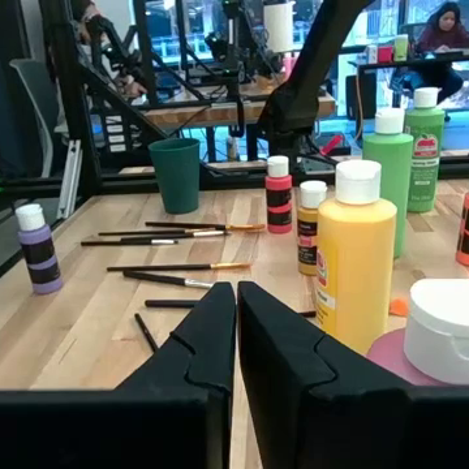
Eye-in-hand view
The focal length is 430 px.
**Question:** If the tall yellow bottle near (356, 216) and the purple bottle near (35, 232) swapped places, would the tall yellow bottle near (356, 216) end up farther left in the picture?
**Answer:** yes

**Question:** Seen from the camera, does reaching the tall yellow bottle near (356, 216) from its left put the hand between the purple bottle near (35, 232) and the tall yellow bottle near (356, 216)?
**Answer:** yes

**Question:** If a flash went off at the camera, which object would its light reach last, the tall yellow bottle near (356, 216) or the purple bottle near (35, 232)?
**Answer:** the purple bottle

